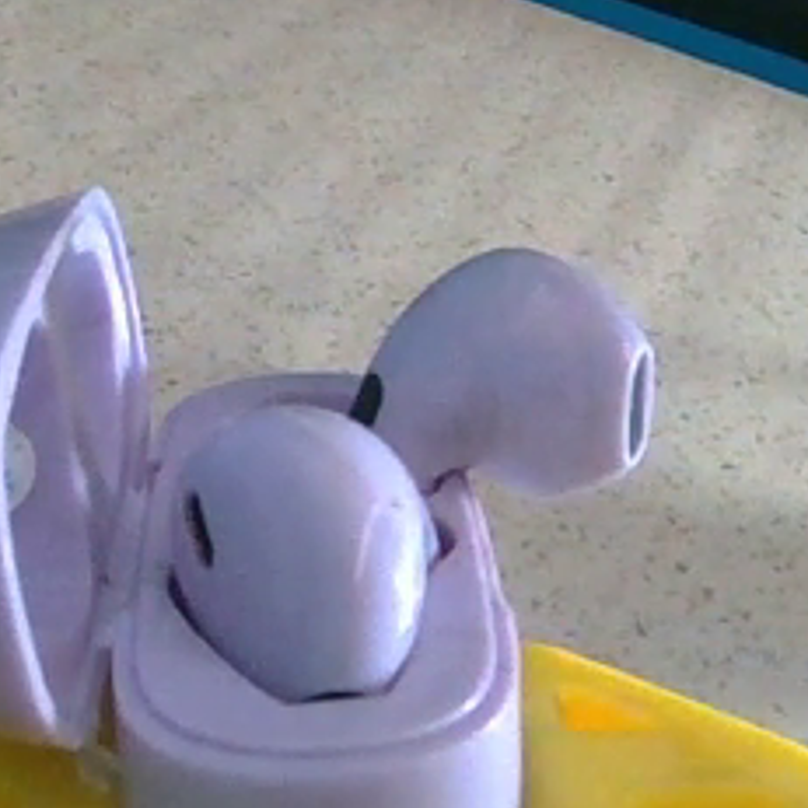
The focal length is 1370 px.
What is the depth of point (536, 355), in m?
0.07
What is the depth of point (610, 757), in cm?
7.1
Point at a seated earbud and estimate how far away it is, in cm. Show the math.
Location: (302, 522)
Opposite edges: (302, 407), (302, 701)
Size in pixels = 701 - 407 = 294 px
True size ~ 1.4 cm
Depth = focal length * true size / size in pixels = 1370 * 1.4 / 294 = 6.5 cm
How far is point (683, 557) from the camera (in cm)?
38.4
